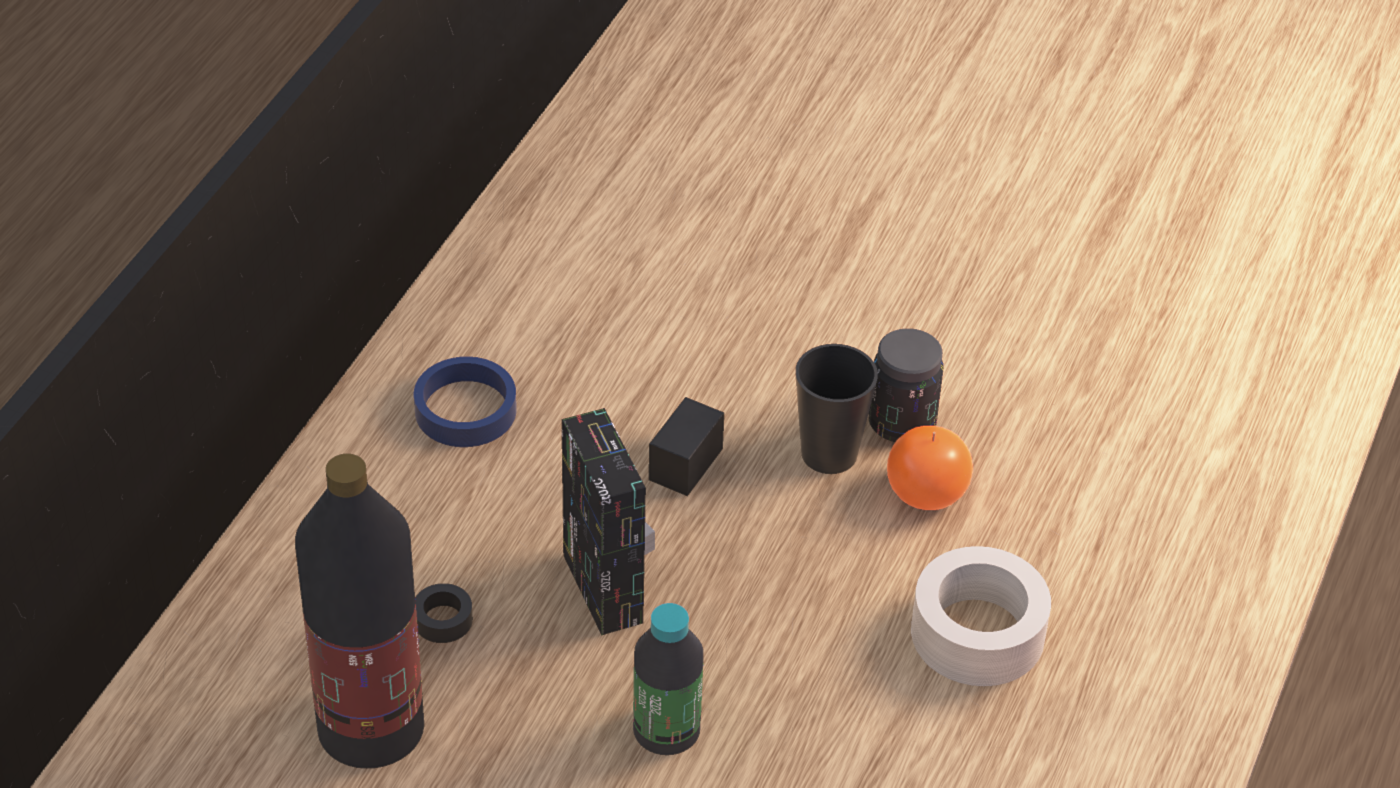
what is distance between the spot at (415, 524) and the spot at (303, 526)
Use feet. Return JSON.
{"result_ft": 1.1}
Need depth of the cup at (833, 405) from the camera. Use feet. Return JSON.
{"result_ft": 7.8}
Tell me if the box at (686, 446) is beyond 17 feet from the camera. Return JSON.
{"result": false}
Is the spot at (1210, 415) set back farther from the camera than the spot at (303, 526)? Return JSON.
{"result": true}
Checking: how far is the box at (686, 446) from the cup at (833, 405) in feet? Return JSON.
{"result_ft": 0.4}
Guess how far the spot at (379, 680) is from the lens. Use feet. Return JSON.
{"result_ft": 7.0}
